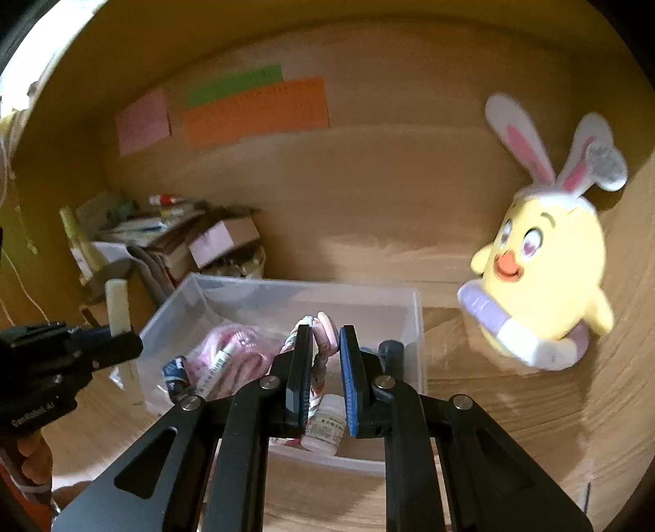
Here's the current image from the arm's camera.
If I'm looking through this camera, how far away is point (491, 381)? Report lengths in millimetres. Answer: roughly 200 mm
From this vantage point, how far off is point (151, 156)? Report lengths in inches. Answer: roughly 12.5 in
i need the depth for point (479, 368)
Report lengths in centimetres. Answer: roughly 21.7 cm
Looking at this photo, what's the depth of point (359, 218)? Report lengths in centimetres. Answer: roughly 31.4 cm
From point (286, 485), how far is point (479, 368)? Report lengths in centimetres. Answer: roughly 22.0 cm
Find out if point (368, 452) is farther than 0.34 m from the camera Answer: no
